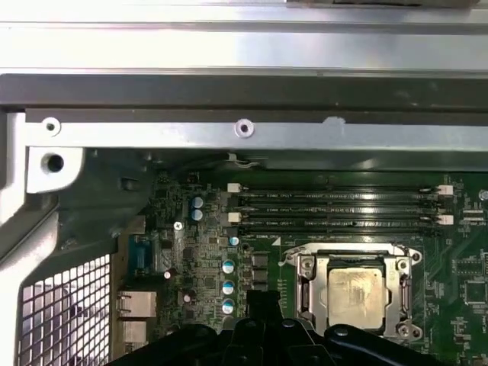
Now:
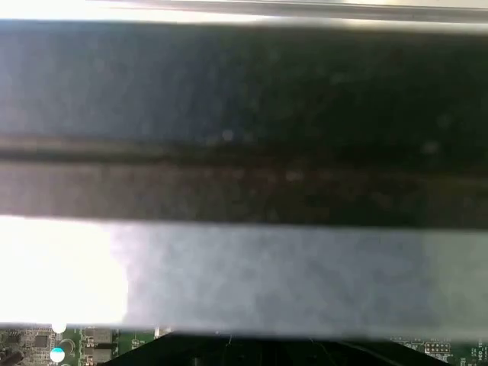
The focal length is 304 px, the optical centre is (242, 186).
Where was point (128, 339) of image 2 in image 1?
[275, 278]
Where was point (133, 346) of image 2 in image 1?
[278, 285]
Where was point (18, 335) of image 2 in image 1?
[192, 278]
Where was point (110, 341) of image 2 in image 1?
[263, 279]
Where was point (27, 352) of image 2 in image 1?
[199, 290]
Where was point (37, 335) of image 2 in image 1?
[206, 277]
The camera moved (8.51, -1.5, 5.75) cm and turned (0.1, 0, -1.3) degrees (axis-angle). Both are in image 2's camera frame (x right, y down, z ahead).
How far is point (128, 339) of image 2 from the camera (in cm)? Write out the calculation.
In image 1: (275, 278)
Lens distortion: small
Without the rotation = (275, 278) rotated by (-0.1, 0, 1.3) degrees = (273, 279)
Disparity in x = 273 - 128 = 145 px
Pixels from centre = 273 - 242 = 31 px
Depth = (focal length * move right - pixels from centre * move ahead) / disparity = (304 * 8.51 - 31 * 5.75) / 145 = (2587.04 - 178.25) / 145 = 2408.79 / 145 = 16.6 cm
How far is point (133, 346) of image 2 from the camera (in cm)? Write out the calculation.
In image 1: (278, 285)
Lens distortion: small
Without the rotation = (278, 285) rotated by (-0.1, 0, 1.3) degrees = (276, 286)
Disparity in x = 276 - 133 = 143 px
Pixels from centre = 276 - 242 = 34 px
Depth = (focal length * move right - pixels from centre * move ahead) / disparity = (304 * 8.51 - 34 * 5.75) / 143 = (2587.04 - 195.5) / 143 = 2391.54 / 143 = 16.7 cm
